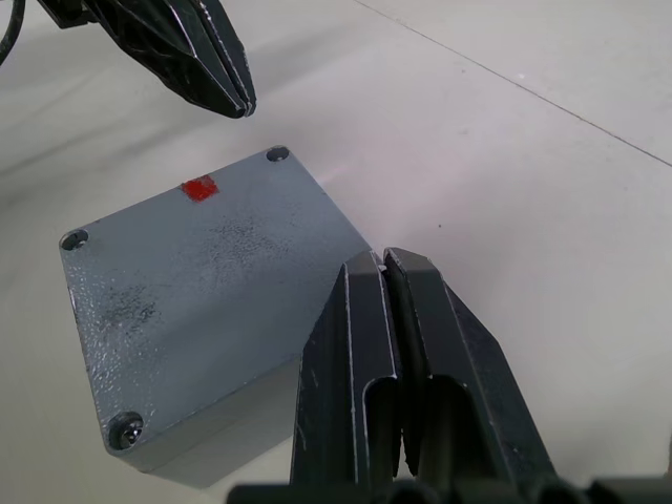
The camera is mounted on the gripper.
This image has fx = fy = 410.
The lid @ (209, 263) is how far from the camera? Answer in millimetres. 113
What is the distance between the camera and the point at (500, 74)? Answer in millimetres. 264
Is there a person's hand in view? No, no hand is in view.
distance camera the point at (206, 251)
Answer in millimetres. 115
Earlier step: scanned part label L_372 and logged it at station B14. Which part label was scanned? L_372
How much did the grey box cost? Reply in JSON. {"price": null, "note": "can't tell from the photo"}
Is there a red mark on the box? Yes, there is a red mark near one edge of its top.
